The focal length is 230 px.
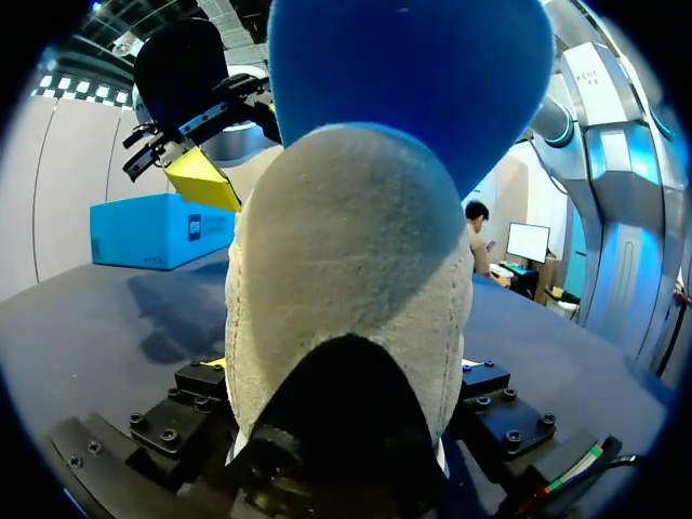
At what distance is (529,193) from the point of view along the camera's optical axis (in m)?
2.220

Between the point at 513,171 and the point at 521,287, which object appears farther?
the point at 513,171

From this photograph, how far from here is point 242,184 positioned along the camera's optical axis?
7.778 ft

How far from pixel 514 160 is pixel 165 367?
329.8 cm

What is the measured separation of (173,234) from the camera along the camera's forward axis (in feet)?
1.090

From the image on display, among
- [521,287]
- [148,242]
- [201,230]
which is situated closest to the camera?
[148,242]

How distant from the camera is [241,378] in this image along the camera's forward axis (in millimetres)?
56

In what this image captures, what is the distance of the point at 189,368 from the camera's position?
7.4cm

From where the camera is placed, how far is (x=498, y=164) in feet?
6.572

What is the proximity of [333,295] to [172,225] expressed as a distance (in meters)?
0.419

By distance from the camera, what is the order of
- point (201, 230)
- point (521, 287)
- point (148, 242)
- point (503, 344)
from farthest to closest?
point (521, 287) > point (201, 230) > point (148, 242) > point (503, 344)

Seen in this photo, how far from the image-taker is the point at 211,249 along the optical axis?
510mm

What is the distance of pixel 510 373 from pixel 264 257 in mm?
190

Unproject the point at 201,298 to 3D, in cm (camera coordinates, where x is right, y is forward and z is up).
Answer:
(-17.2, 23.6, -4.1)

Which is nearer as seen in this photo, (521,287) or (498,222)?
(521,287)

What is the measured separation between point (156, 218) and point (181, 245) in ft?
0.261

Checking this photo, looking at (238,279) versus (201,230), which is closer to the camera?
(238,279)

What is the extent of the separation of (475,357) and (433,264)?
154mm

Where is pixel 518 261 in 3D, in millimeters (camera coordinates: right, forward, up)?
(1989, 2056, 41)

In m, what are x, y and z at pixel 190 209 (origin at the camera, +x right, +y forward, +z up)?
(-0.317, 0.387, 0.115)

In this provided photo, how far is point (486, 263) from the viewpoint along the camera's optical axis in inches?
60.50

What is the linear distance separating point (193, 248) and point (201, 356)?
0.366 metres

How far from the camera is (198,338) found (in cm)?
15.7
